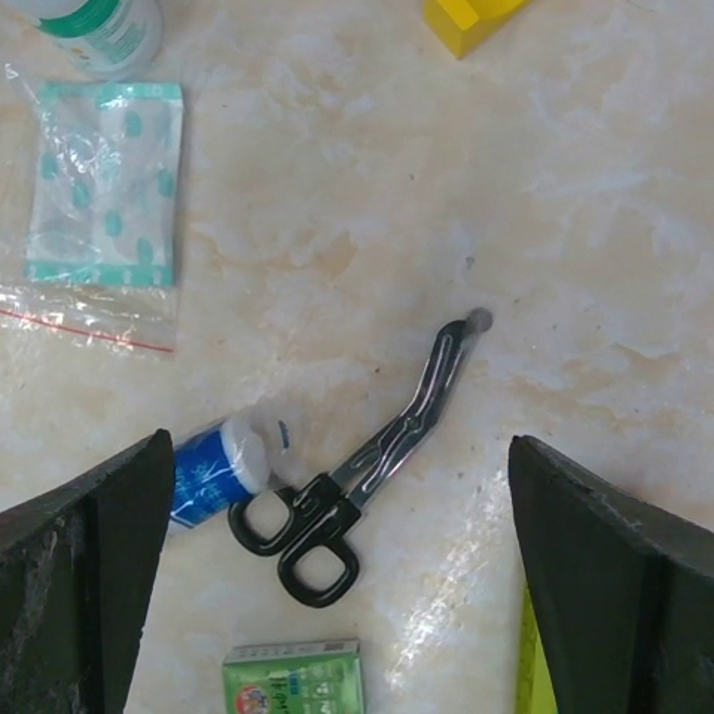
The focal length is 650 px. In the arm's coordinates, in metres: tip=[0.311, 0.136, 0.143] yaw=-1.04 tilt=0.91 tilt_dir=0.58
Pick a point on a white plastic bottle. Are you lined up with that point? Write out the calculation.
White plastic bottle: pixel (104, 30)
Spot straight below the gripper: (364, 419)
Offset right in the image ≈ -0.100 m
Offset up in the image ≈ 0.152 m
Image right, in the arm's axes = (cos(yaw), sin(yaw)) = (cos(-1.04), sin(-1.04)) = (0.506, -0.862)
Image up, in the arm's axes = (-sin(yaw), cos(yaw)) = (0.862, 0.506)
Move = offset right × image right + offset up × image up = -0.100 × (0.506, -0.862) + 0.152 × (0.862, 0.506) = (0.080, 0.163) m
New position = tip + move = (0.311, 0.136) + (0.080, 0.163) = (0.391, 0.299) m
Distance to move = √(0.080² + 0.163²) = 0.182 m
Lined up (within 0.02 m)? 0.182 ≥ 0.02, so no
